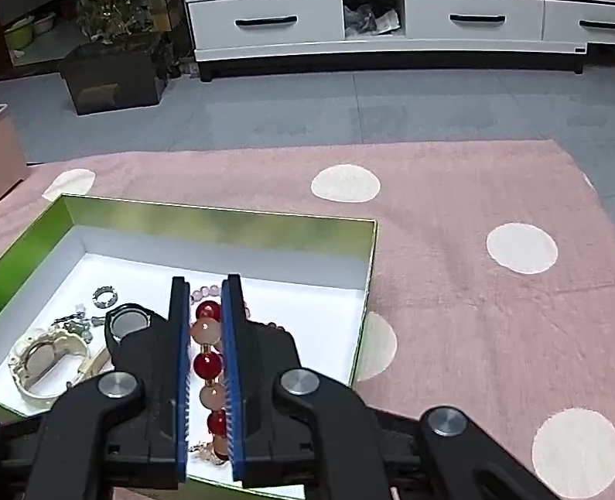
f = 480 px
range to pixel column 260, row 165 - 0.53 m
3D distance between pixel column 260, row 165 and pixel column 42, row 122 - 1.60 m
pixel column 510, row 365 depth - 0.32 m
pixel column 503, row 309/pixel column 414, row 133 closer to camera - pixel column 503, row 309
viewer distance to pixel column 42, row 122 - 1.69 m
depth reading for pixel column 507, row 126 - 1.45 m
